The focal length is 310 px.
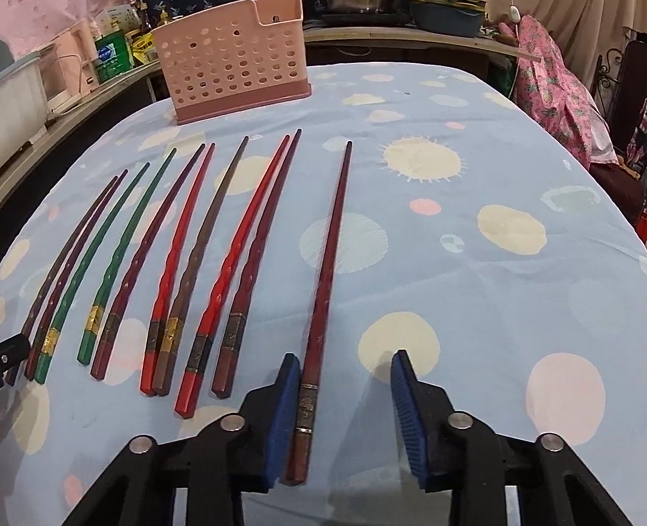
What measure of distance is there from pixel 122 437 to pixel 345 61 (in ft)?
3.091

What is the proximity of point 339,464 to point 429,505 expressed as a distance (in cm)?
3.8

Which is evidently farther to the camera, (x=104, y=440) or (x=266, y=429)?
(x=104, y=440)

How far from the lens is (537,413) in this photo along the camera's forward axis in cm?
9.7

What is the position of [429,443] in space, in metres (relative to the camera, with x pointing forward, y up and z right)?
(0.067, -0.045, 0.026)

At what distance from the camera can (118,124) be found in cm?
46.5

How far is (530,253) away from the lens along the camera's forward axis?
154 millimetres

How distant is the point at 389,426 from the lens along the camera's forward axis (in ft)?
0.350

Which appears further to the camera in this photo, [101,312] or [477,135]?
[477,135]

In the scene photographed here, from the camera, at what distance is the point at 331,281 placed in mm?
156

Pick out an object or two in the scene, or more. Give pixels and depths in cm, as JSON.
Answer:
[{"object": "desk", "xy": [522, 299], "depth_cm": 13.5}]

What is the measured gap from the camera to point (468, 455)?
0.190 feet

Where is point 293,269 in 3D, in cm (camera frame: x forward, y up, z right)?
(16.6, -0.3, -1.6)

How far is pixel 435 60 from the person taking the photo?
748mm

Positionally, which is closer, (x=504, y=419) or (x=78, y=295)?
(x=504, y=419)

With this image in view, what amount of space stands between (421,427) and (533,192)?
200 millimetres

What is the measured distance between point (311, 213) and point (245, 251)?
4.7cm

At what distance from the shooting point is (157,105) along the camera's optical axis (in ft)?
1.614
